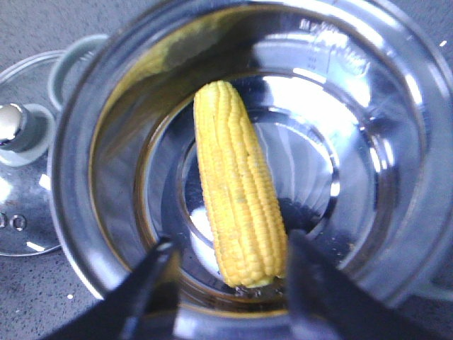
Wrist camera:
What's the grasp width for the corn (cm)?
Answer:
4.8
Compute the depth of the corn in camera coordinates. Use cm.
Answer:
21.9
